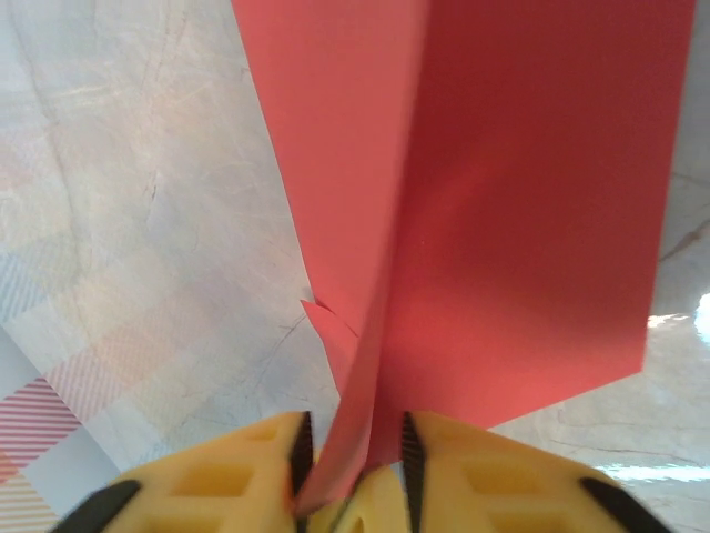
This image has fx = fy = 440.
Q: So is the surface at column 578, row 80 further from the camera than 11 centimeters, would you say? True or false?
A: False.
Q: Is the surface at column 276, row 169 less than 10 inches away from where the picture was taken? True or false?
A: True.
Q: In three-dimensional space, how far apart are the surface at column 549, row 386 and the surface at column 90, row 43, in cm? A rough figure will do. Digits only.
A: 18
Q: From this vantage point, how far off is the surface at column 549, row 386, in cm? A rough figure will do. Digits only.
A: 11
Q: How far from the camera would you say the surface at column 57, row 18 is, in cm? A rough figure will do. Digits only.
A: 16
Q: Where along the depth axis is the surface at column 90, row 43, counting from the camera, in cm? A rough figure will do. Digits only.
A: 15
